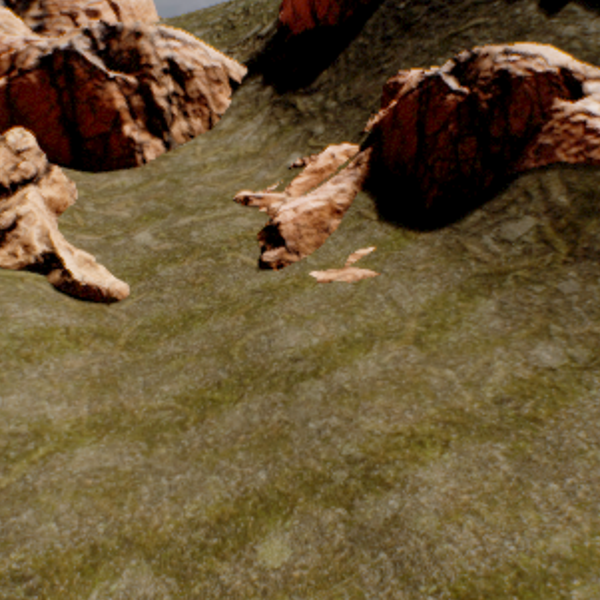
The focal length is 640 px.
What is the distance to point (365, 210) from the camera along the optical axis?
735 inches

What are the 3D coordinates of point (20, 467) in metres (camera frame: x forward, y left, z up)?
(12.20, 5.49, -3.25)

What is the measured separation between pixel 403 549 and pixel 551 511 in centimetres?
237

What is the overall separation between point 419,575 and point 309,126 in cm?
1802

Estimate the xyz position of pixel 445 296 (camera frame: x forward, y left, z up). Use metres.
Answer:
(15.00, -3.30, 0.12)

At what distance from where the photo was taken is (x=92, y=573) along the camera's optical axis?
10.5 m

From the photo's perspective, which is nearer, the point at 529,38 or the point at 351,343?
the point at 351,343

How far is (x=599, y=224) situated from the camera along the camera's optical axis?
14731 mm

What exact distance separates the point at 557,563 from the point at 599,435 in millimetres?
2671

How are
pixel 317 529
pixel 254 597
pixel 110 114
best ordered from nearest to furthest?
pixel 254 597, pixel 317 529, pixel 110 114

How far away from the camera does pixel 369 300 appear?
51.3 ft

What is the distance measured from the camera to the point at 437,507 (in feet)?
34.8

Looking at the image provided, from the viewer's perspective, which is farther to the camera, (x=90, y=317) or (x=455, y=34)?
(x=455, y=34)

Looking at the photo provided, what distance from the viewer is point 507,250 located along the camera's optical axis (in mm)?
15464

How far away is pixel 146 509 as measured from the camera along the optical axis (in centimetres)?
1150

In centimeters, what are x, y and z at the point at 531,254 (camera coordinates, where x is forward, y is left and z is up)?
(1511, -527, 109)

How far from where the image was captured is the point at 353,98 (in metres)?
24.1

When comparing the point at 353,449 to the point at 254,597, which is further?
the point at 353,449

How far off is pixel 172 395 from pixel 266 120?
15.4 m

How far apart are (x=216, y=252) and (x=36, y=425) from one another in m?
7.59

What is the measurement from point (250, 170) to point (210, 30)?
1966cm

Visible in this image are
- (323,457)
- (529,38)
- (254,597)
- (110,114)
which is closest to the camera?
(254,597)

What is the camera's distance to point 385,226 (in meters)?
17.8
